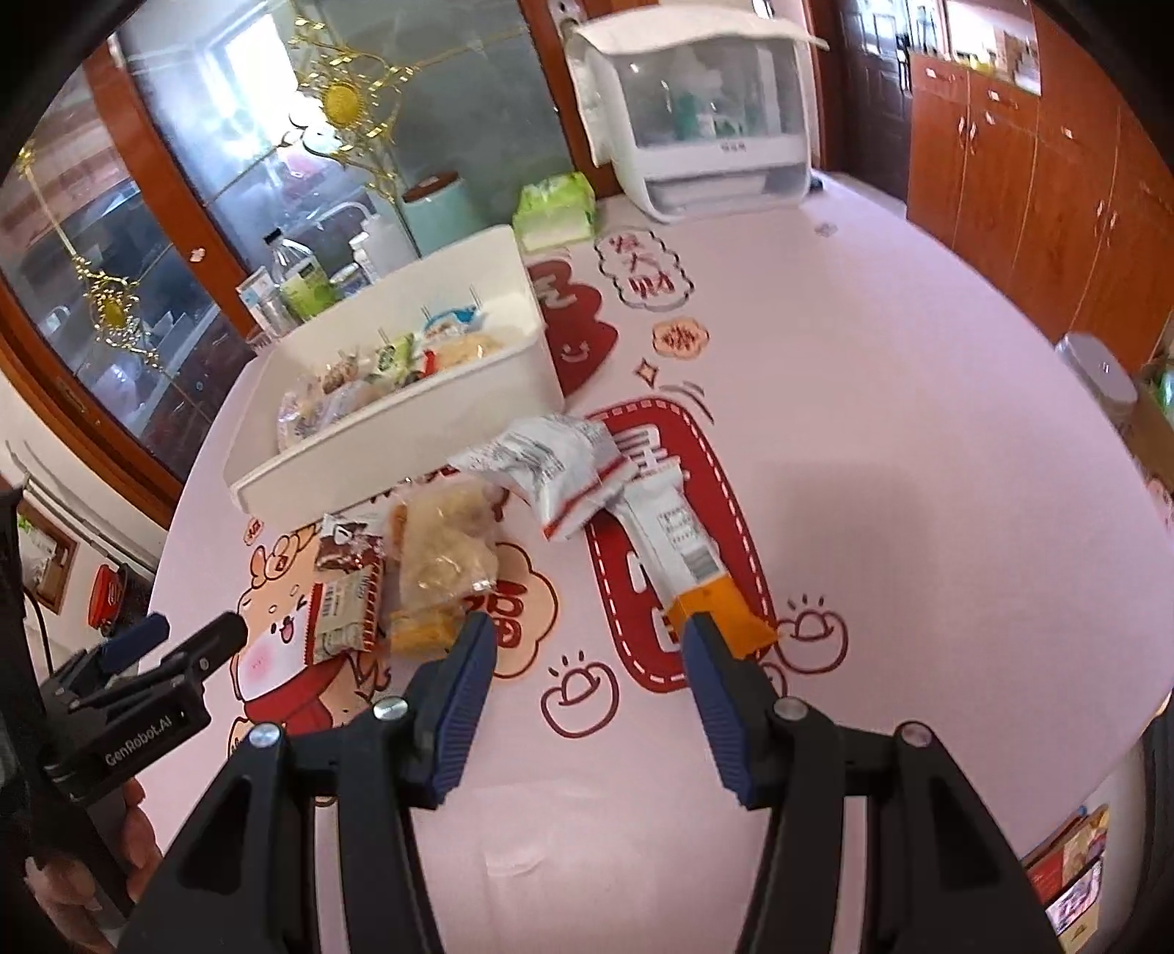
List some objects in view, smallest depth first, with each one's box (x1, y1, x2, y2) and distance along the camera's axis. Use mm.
white orange snack package: [608, 461, 777, 658], 236 mm
white orange snack package: [449, 414, 638, 540], 246 mm
red beige snack packet: [306, 562, 383, 665], 275 mm
white plastic bin: [224, 226, 564, 531], 303 mm
teal canister: [401, 172, 489, 255], 494 mm

